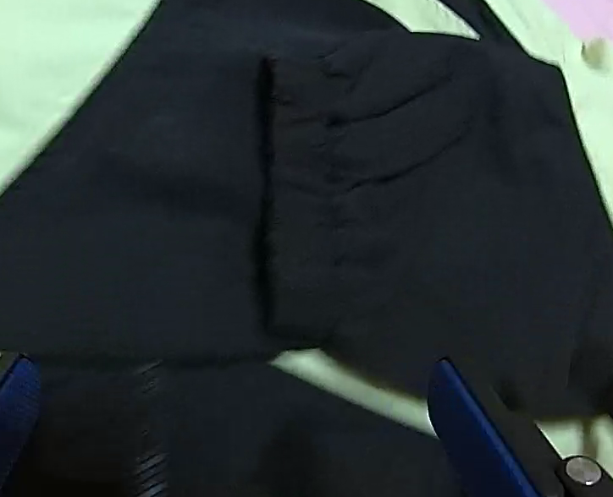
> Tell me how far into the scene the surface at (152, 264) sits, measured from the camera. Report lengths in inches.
6.6 inches
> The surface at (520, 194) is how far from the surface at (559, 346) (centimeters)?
7.7 centimeters
